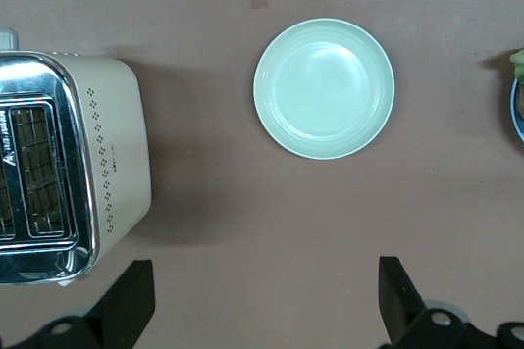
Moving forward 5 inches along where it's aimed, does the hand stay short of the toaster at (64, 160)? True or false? True
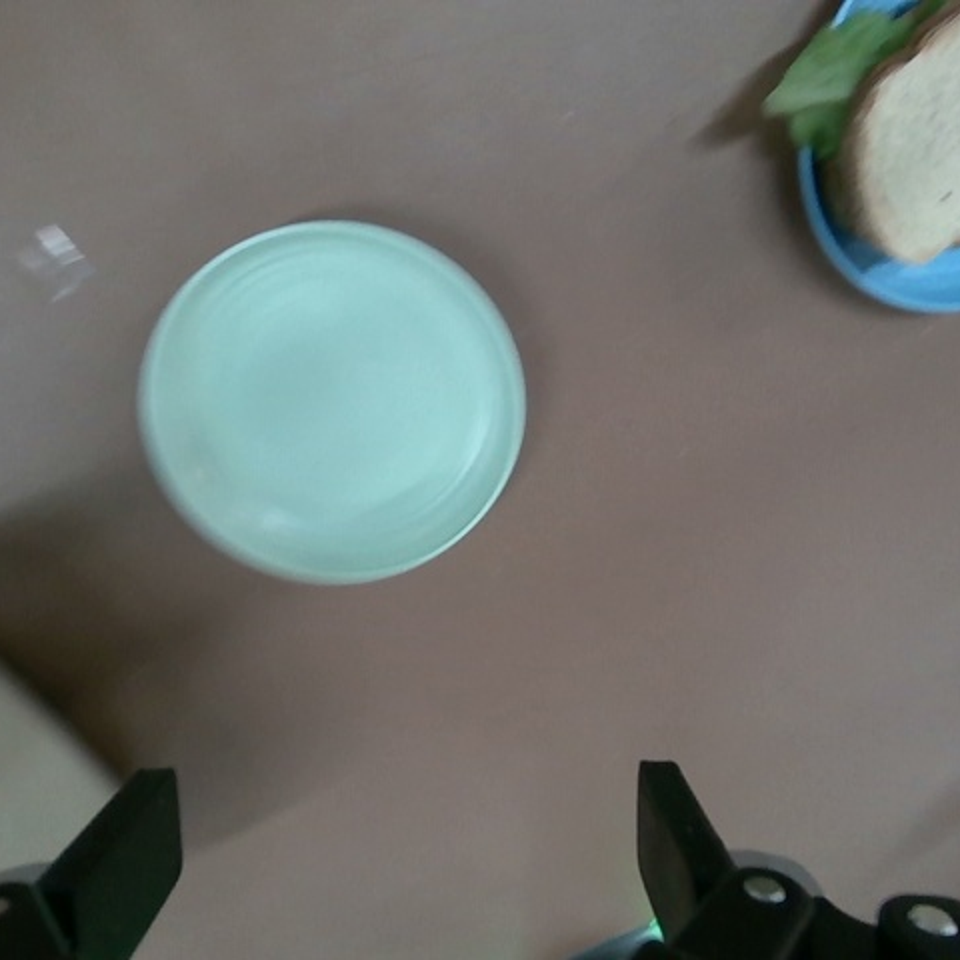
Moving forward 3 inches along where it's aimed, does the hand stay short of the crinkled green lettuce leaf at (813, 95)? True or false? True
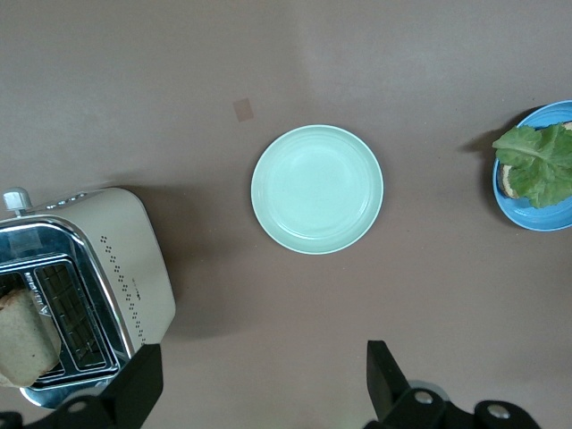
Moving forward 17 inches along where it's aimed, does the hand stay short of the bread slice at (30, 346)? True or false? False
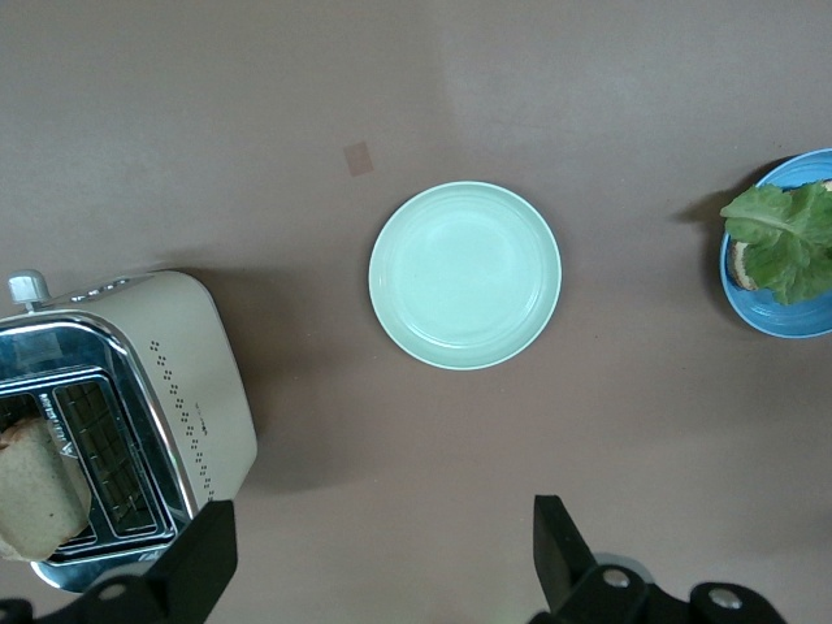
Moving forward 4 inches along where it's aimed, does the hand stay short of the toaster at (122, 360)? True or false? True
